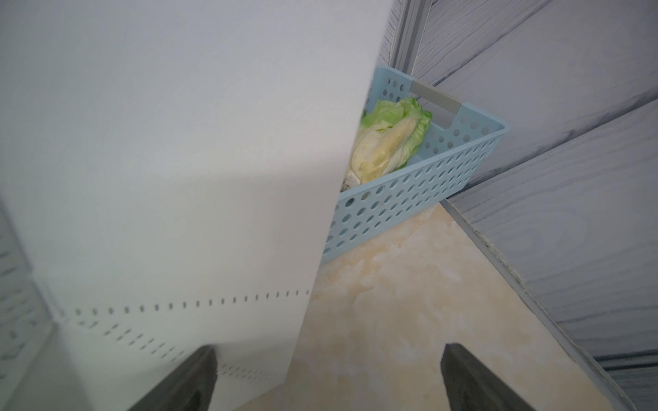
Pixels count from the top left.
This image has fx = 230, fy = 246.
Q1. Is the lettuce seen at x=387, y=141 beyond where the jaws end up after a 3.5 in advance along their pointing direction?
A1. Yep.

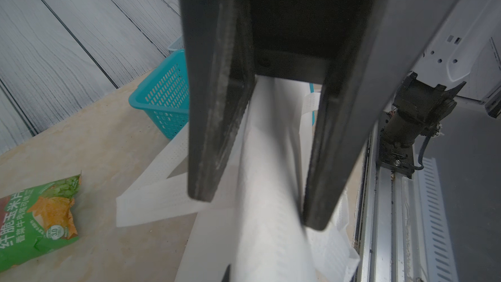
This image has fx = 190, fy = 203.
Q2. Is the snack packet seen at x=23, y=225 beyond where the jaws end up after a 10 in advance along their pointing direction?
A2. Nope.

